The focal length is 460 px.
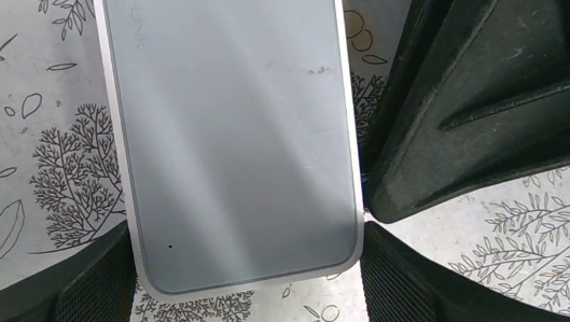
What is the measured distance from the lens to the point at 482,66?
0.416 ft

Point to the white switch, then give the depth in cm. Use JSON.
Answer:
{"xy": [232, 108], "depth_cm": 13.1}

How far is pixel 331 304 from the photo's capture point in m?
0.17

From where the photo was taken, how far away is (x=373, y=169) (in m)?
0.14

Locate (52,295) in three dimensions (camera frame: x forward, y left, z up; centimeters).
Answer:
(8.3, 4.3, -2.5)

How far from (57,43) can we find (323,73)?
0.08 meters

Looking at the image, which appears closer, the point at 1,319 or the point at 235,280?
the point at 1,319

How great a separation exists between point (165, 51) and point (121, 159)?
3.2 cm

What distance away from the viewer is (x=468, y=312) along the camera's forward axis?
0.251 feet

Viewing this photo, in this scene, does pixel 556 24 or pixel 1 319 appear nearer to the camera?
pixel 1 319

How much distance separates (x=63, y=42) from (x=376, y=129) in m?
0.10

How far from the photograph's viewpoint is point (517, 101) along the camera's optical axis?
12.7 cm

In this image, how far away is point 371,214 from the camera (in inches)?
5.86

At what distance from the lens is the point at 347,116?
0.454 feet

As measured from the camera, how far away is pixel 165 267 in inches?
5.18

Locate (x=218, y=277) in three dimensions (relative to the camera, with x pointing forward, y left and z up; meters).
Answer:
(0.135, 0.020, -0.034)

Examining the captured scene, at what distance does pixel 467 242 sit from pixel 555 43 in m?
0.09

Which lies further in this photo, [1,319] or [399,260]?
[399,260]
